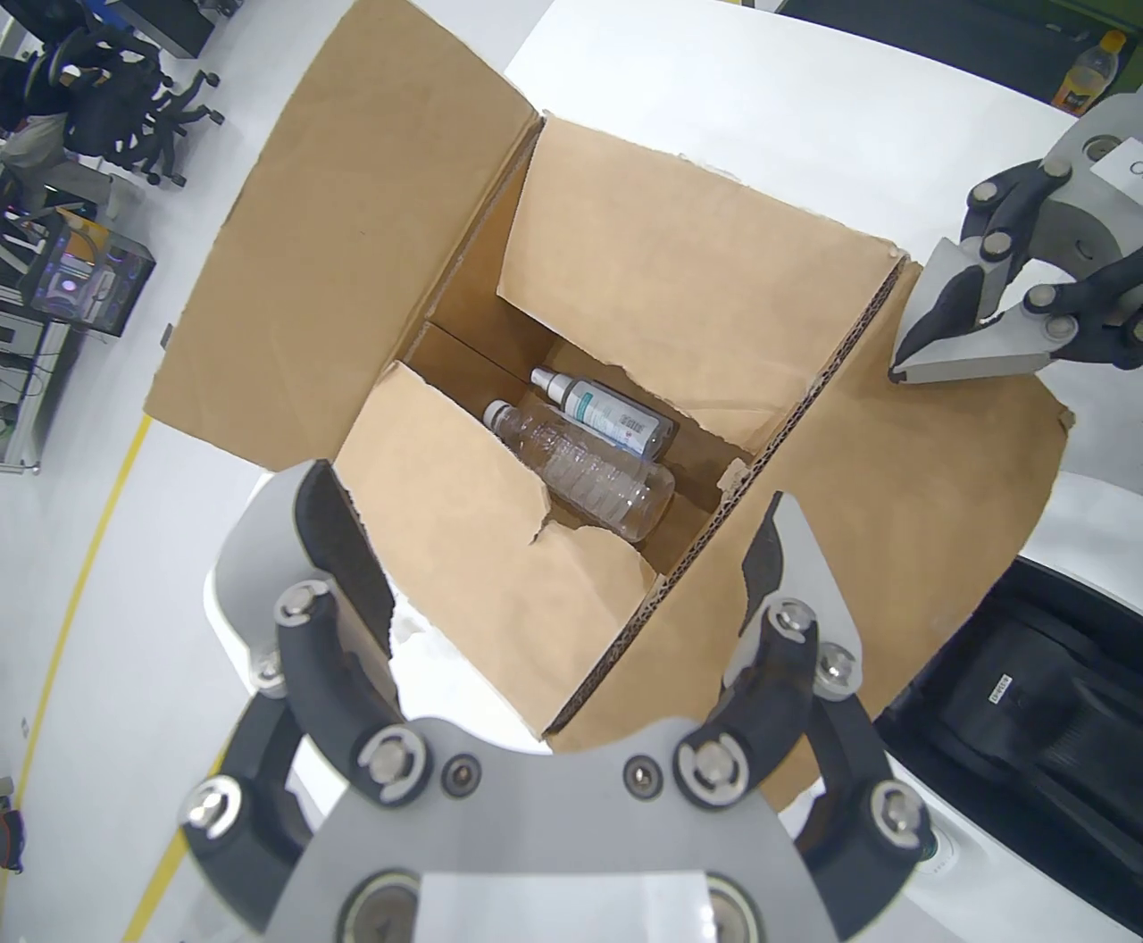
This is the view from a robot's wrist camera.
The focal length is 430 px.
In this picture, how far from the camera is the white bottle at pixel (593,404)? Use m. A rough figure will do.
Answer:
0.37 meters
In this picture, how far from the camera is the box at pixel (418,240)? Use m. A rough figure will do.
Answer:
0.28 meters
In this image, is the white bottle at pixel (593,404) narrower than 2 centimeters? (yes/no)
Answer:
No
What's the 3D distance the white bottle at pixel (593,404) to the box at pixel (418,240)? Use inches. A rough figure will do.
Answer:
7 inches
